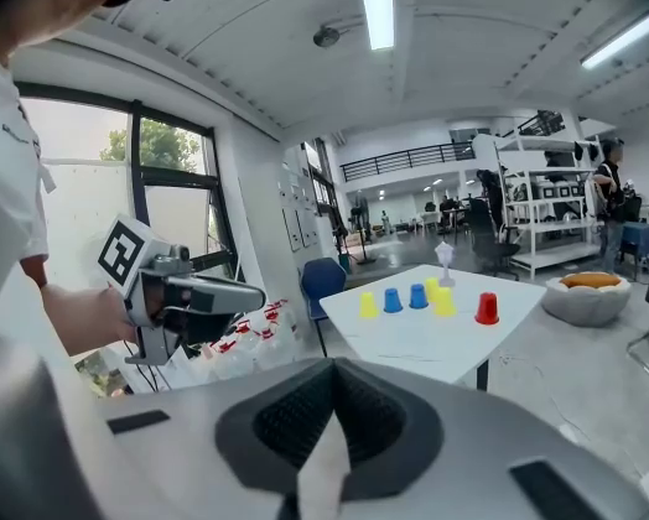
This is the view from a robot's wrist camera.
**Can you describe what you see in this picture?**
A bright, open workshop with a white table holding colorful cups, a person at the left beside a handheld gripper with a black-and-white marker, and shelves in the background.

**Compute the depth of the red cup at (x=487, y=308) in camera coordinates. Report lengths in metres. Leave out the unit.**
0.41

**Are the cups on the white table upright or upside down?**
Upside down

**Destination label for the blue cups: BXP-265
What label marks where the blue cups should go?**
BXP-265

**Check whether the distance from the camera to the point at (x=232, y=171) exceeds 0.8 metres. Write 1 for yes and 0 for no.**
1

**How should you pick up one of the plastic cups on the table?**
Grip its sides gently, without crushing it

**How far into the scene is the point at (x=232, y=355), counting from the camera (metres)? Leave out the unit.**
1.14

**How far off is the point at (x=301, y=266) from whoever took this picture (metres)? Leave out the unit.**
1.95

